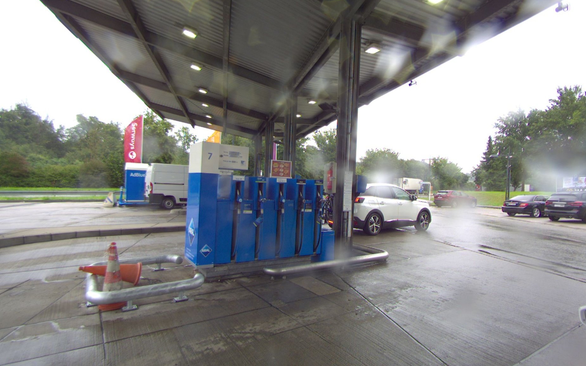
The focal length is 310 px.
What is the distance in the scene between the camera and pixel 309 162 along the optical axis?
199 ft

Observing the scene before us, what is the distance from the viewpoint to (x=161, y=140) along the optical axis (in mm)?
40912

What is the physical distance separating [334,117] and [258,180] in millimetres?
2371

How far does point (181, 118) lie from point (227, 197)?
21.5 metres

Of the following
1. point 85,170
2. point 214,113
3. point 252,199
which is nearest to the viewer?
point 252,199

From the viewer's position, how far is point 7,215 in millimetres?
12011

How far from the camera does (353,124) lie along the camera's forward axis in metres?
6.62

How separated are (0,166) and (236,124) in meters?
29.9

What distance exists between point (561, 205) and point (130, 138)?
29810 mm

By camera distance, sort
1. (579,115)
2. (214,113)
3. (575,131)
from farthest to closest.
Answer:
(579,115) → (575,131) → (214,113)

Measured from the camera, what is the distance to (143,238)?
7.85 metres

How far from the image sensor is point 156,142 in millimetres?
41269

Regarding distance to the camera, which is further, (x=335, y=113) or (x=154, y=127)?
(x=154, y=127)

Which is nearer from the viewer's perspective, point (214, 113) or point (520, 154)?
point (214, 113)

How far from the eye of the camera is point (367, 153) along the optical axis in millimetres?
78643

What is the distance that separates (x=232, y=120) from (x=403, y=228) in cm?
1472

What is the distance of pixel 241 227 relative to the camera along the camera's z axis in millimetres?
4952

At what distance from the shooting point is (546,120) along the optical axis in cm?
4230

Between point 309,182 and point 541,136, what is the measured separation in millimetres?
50553

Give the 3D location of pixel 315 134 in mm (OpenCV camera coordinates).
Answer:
(4689, -9618, 64665)

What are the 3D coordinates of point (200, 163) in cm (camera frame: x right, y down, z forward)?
(-136, -28, 455)

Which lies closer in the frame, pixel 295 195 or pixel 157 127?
pixel 295 195

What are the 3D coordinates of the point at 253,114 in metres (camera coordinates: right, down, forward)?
(-2.21, -3.67, 17.48)
